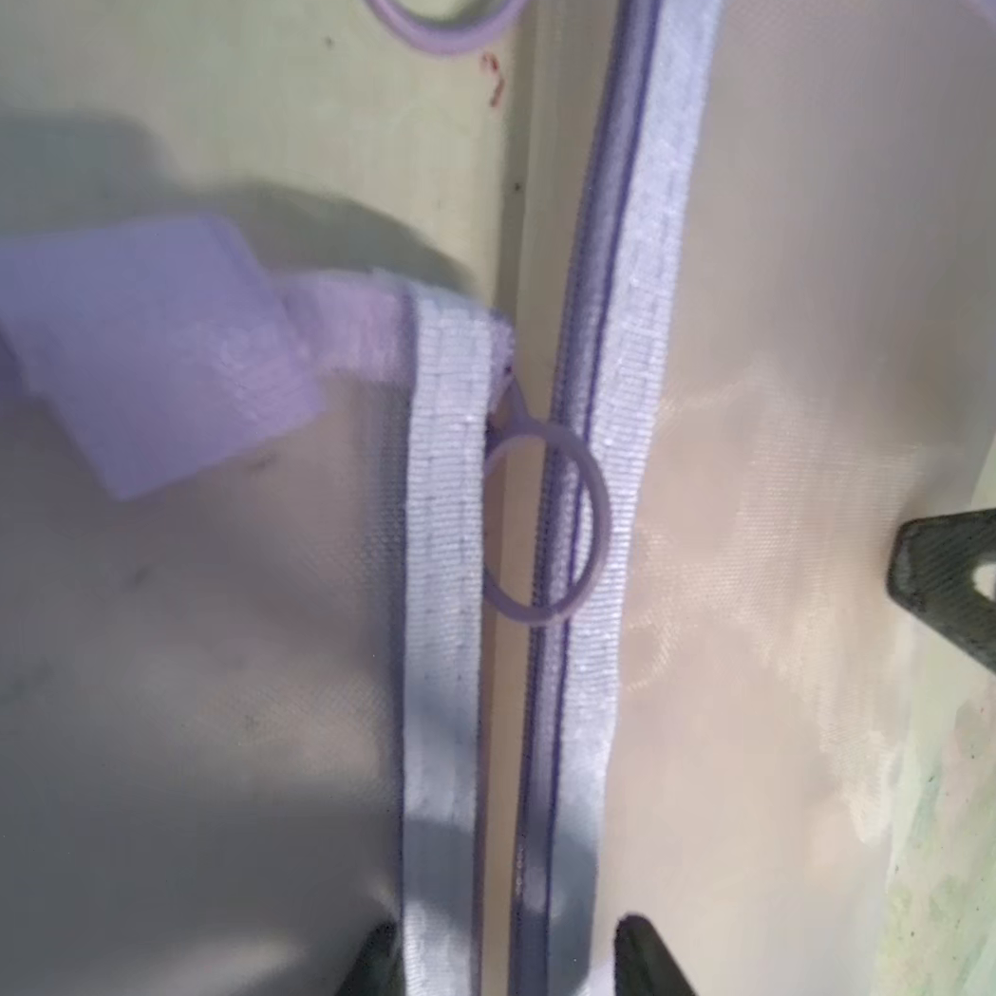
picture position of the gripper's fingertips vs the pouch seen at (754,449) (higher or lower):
lower
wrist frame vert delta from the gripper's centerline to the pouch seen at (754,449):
up by 56 millimetres
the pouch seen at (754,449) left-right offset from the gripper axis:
right by 41 millimetres
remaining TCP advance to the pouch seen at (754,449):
41 millimetres
